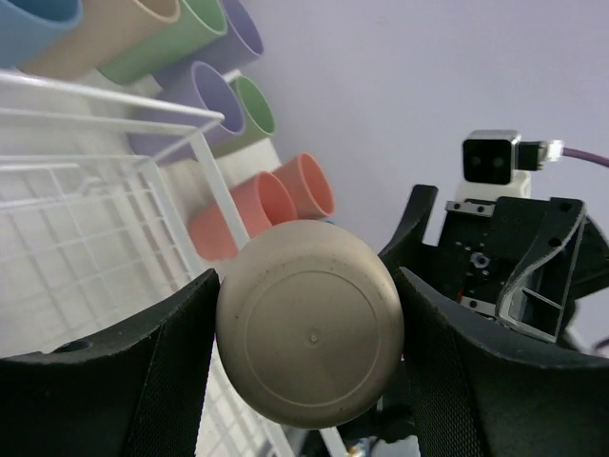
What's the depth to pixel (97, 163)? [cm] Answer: 34.0 centimetres
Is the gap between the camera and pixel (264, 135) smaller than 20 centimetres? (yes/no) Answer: No
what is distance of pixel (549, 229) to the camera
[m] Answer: 0.251 metres
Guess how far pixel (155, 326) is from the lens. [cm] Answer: 9.0 centimetres
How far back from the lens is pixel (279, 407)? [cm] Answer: 10.2 centimetres
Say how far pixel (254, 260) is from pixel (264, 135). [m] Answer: 0.362 metres
